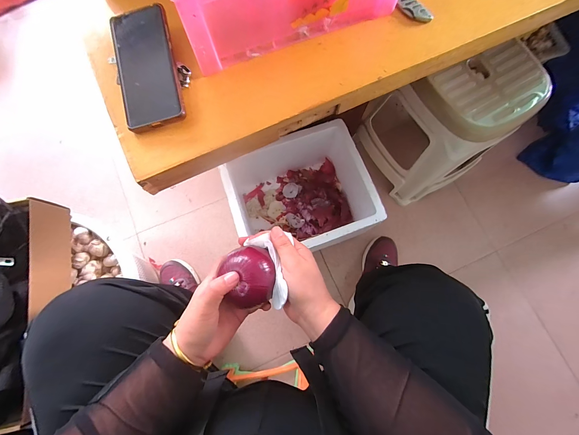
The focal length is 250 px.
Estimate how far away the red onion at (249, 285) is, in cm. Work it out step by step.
Edges: (245, 246), (245, 309)
Physical span across the view ≈ 7.8 cm
Span in the image = 309 − 246 = 63 px
Depth = focal length × physical span / span in the image = 250 × 7.8 / 63 = 31.0 cm
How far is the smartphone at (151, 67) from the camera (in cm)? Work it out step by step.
Edges: (133, 10), (158, 126)
Physical span across the view ≈ 15.1 cm
Span in the image = √((158 − 133)² + (126 − 10)²) = 119 px
Depth = focal length × physical span / span in the image = 250 × 15.1 / 119 = 31.7 cm
